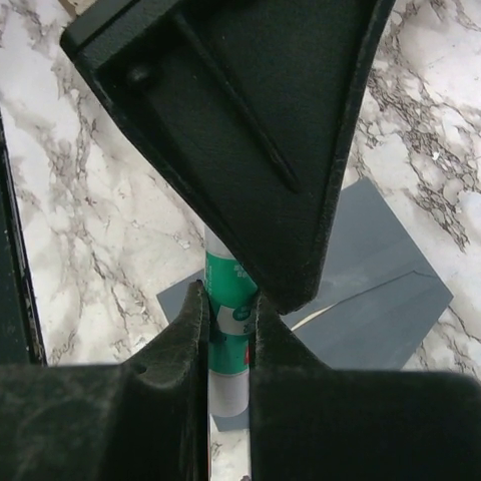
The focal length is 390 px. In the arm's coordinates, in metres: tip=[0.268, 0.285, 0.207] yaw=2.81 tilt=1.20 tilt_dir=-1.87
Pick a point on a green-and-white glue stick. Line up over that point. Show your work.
Green-and-white glue stick: at (229, 288)
Going straight down, the gripper lands at: (239, 294)
Error right in the image ≈ 0.001 m
Error up in the image ≈ -0.002 m
Image right, in the arm's axes = (cos(yaw), sin(yaw)) = (cos(2.81), sin(2.81)) = (-0.946, 0.326)
Image up, in the arm's axes = (-sin(yaw), cos(yaw)) = (-0.326, -0.946)
Move = error right * image right + error up * image up = 0.001 * (-0.946, 0.326) + (-0.002) * (-0.326, -0.946) = (0.000, 0.002) m
New position = tip + move = (0.268, 0.285) + (0.000, 0.002) = (0.268, 0.287) m
Length of the move = sqrt(0.000^2 + 0.002^2) = 0.002 m
Lined up before the move (within 0.02 m)? 0.002 < 0.02, so yes
